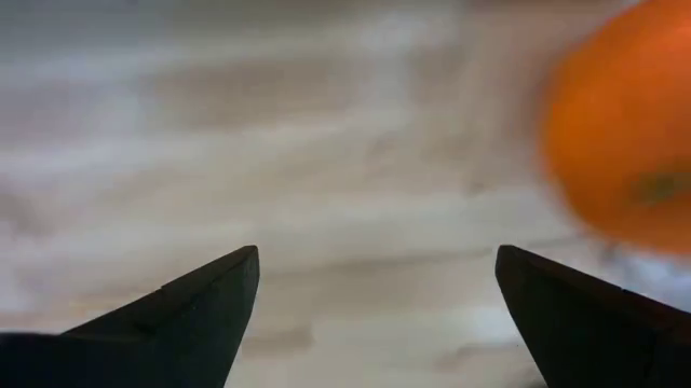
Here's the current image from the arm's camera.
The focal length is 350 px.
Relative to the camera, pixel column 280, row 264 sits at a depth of 6.9 in.
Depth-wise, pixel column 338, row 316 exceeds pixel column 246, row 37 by 3.8 in.
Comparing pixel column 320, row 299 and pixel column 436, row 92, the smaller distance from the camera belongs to pixel column 436, row 92.
